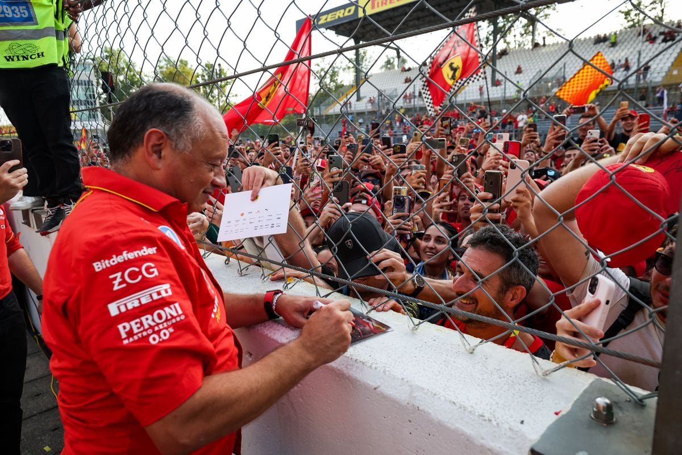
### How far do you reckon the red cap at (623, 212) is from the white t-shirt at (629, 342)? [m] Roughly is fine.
0.34 m

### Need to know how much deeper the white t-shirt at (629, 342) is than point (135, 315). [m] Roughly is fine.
0.46 m

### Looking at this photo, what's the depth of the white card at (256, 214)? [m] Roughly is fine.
1.15 m

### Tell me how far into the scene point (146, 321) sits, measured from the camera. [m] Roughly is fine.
0.67 m

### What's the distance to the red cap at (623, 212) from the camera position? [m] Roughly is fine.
0.97 m

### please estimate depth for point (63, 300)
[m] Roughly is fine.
0.71 m

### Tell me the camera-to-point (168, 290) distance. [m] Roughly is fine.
0.70 m

